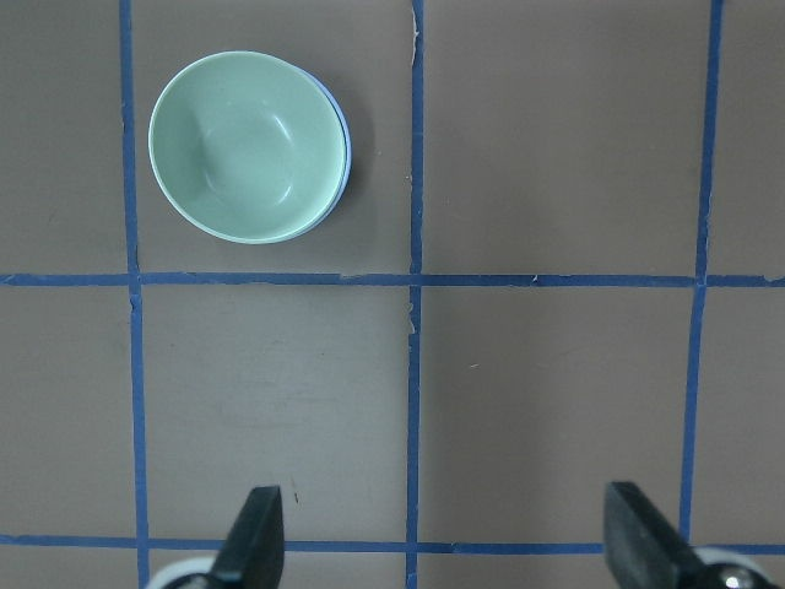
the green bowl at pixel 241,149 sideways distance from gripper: Left by 14.0 cm
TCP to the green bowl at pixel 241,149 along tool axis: 31.7 cm
